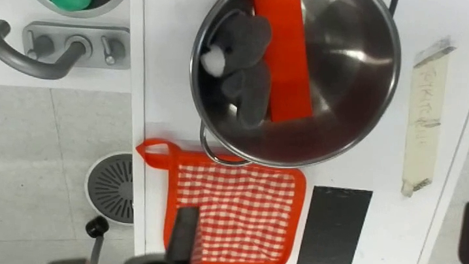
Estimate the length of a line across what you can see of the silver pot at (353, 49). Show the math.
Real size ≈ 12.0 cm
Edges: (190, 80), (400, 49)
Size in pixels = √((400 − 190)² + (80 − 49)²) = 212 px
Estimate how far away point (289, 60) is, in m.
0.30
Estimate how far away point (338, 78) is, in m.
0.32
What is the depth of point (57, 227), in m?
1.40
